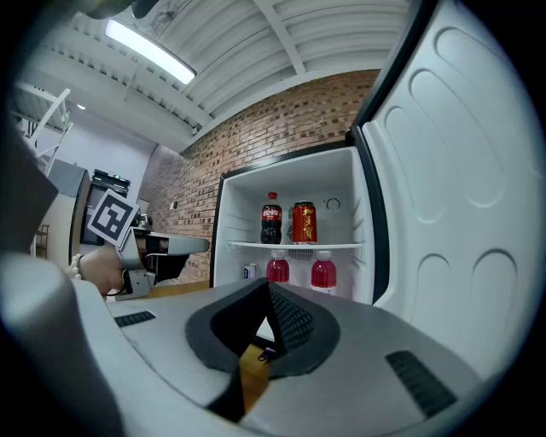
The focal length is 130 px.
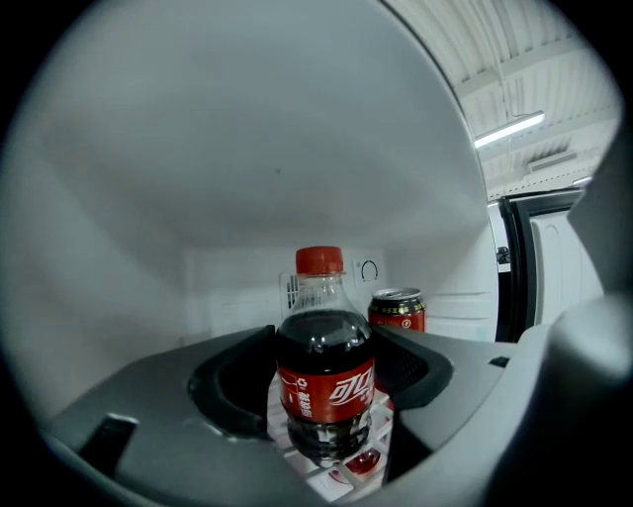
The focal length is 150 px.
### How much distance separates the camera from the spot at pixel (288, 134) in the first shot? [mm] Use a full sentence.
Measured from the camera, the spot at pixel (288, 134) in the first shot is 832 millimeters away.

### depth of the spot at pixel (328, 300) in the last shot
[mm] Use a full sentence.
From the look of it, the spot at pixel (328, 300) in the last shot is 102 millimeters from the camera.

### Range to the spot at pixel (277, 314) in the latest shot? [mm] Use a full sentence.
The depth of the spot at pixel (277, 314) in the latest shot is 184 millimeters.

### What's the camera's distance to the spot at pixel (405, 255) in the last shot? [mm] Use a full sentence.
The spot at pixel (405, 255) in the last shot appears at a camera distance of 262 millimeters.

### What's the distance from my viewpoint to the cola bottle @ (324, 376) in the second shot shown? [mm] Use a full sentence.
Measured from the camera, the cola bottle @ (324, 376) in the second shot shown is 84 millimeters away.

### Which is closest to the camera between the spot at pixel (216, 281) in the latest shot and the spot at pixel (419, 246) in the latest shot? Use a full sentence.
Checking the spot at pixel (216, 281) in the latest shot against the spot at pixel (419, 246) in the latest shot, the one with less depth is the spot at pixel (216, 281) in the latest shot.

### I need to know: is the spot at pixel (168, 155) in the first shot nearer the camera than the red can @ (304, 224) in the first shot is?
no

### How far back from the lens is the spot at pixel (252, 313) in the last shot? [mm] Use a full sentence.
From the look of it, the spot at pixel (252, 313) in the last shot is 170 millimeters from the camera.

